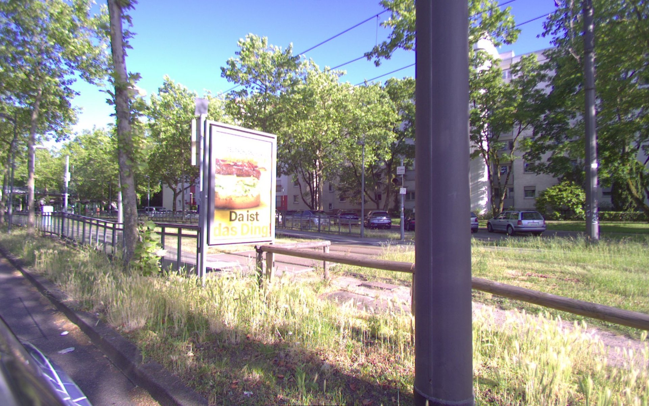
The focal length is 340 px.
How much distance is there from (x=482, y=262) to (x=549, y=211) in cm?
3584

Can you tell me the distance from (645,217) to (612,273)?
103 ft

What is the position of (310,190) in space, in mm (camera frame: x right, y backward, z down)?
(-1149, -44572, -1388)

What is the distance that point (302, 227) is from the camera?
63.9ft

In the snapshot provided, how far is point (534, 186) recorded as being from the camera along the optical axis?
3766cm

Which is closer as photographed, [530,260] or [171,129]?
[530,260]

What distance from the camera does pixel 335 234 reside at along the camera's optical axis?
17779mm

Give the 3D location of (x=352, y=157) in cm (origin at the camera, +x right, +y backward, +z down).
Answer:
(306, -3184, -408)

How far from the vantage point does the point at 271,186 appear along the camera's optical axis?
20.5 ft

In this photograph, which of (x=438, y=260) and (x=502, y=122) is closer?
(x=438, y=260)

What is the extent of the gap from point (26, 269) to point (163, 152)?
1035 inches

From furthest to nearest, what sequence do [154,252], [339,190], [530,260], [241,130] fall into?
[339,190] > [530,260] > [241,130] > [154,252]

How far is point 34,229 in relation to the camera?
52.5 feet

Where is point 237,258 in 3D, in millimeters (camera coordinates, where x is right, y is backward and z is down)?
(-2306, -9506, 1562)

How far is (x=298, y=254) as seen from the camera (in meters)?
10.5

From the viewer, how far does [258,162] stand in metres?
6.02

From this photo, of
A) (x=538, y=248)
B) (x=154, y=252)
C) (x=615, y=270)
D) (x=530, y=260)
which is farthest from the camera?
(x=538, y=248)

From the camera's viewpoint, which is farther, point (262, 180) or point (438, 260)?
point (438, 260)

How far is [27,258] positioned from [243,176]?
22.5ft

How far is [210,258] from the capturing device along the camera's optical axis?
964 cm

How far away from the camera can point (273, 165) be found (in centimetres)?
621

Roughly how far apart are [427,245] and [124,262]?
402 inches

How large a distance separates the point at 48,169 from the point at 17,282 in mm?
72518
